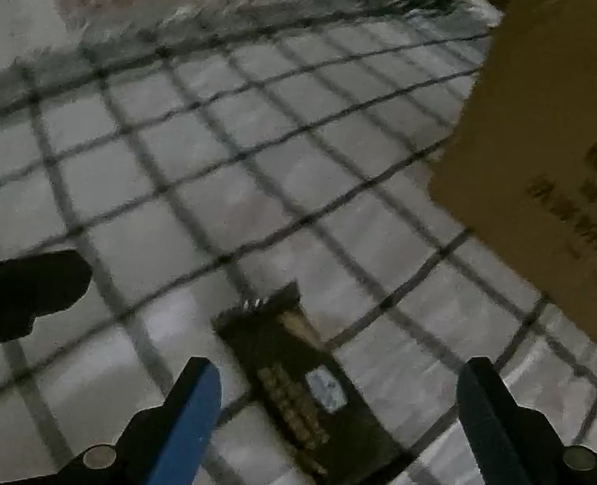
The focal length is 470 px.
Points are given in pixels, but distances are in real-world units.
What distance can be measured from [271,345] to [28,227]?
140mm

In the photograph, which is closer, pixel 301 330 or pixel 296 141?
pixel 301 330

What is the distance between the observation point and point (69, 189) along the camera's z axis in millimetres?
234

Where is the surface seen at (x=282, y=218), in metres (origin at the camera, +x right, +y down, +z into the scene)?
(-0.008, -0.012, 0.243)

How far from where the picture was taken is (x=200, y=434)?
10.1 centimetres

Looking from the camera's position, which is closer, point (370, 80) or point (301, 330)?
point (301, 330)

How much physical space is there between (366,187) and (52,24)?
0.336 meters

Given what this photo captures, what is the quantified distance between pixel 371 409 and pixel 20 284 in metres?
0.139

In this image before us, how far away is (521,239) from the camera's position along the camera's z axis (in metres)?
0.231

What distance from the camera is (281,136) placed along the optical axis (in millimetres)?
290

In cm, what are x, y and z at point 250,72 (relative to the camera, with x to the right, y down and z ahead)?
(-3.8, -12.9, 34.0)

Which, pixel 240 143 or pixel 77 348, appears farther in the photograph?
pixel 240 143

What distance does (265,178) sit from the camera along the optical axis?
263 mm

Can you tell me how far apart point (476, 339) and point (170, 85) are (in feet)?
0.844

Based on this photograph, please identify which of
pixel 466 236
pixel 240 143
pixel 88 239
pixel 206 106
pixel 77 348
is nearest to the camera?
pixel 77 348

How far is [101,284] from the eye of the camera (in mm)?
200

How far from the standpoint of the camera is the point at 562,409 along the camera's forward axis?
189 mm

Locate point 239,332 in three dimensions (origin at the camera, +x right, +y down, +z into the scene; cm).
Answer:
(-2.4, 3.6, 18.5)

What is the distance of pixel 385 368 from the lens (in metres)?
0.195

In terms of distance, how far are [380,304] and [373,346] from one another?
0.023 m

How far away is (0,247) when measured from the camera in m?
0.202

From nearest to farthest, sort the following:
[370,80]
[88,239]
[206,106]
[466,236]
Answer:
[88,239] → [466,236] → [206,106] → [370,80]

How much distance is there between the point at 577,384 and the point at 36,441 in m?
0.245
